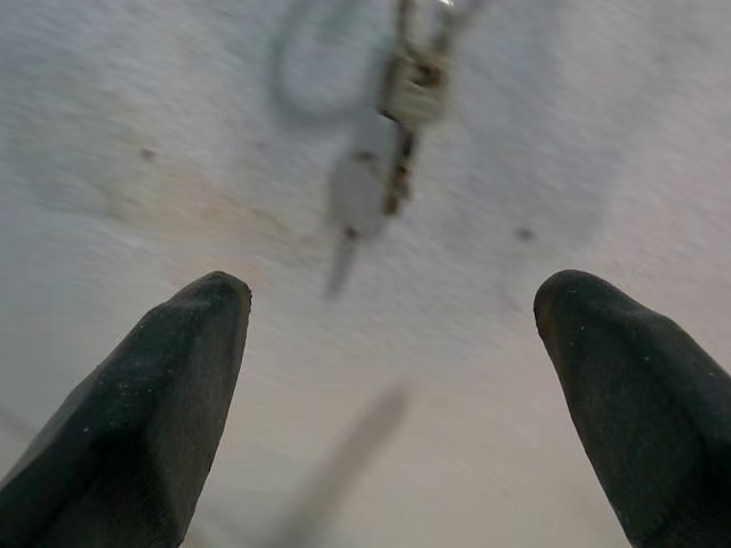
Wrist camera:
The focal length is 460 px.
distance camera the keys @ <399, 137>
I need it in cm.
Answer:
Measured from the camera, the keys @ <399, 137> is 11.6 centimetres away.
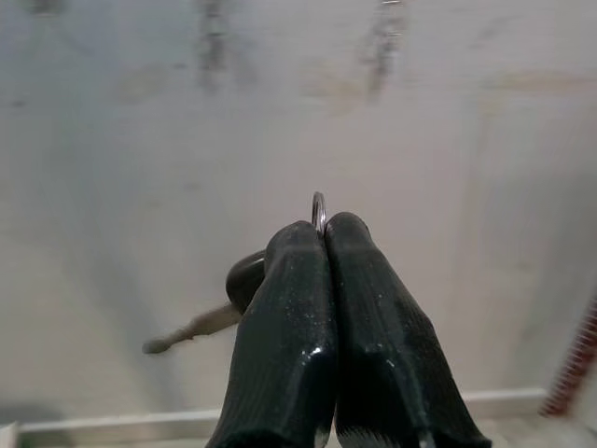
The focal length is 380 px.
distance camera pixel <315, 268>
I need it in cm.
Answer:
Measured from the camera, pixel <315, 268> is 7.0 centimetres away.
